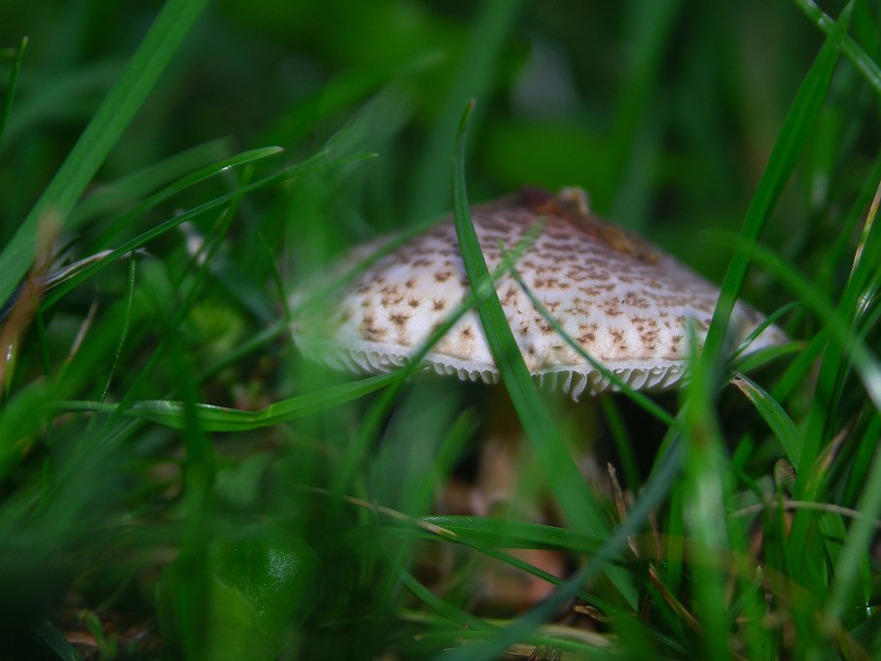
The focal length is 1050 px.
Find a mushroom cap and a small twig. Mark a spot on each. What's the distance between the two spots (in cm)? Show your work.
Mushroom cap: pixel (565, 282), depth ≈ 10.1 cm
Small twig: pixel (386, 511), depth ≈ 9.2 cm
Gap across the image ≈ 2.7 cm
Depth gap = 10.1 - 9.2 = 0.9 cm
Straight-line distance = sqrt(gap across the image^2 + depth gap^2) = sqrt(2.7^2 + 0.9^2) = 2.8 cm
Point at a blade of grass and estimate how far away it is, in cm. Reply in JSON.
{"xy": [523, 381], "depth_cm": 9.0}
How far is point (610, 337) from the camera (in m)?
0.095
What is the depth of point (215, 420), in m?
0.089
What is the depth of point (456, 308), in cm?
9.7
